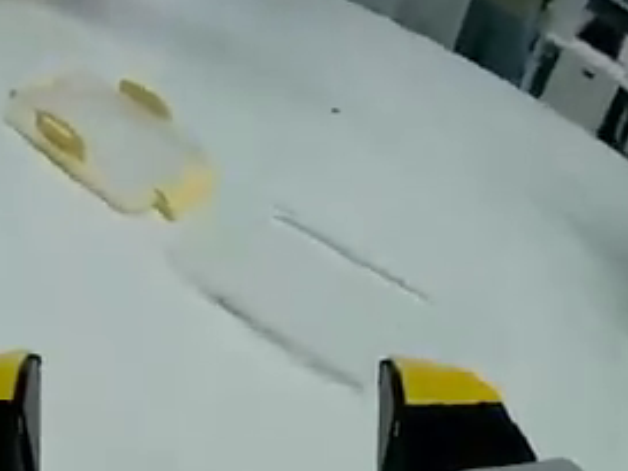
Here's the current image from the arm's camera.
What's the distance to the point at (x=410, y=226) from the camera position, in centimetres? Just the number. 44.1
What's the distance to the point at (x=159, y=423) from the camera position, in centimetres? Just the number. 23.0
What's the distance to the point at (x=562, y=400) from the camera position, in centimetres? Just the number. 34.3
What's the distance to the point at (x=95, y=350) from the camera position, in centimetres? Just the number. 24.4
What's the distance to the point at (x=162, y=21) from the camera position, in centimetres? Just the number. 61.8
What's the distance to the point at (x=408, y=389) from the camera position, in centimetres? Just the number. 10.2
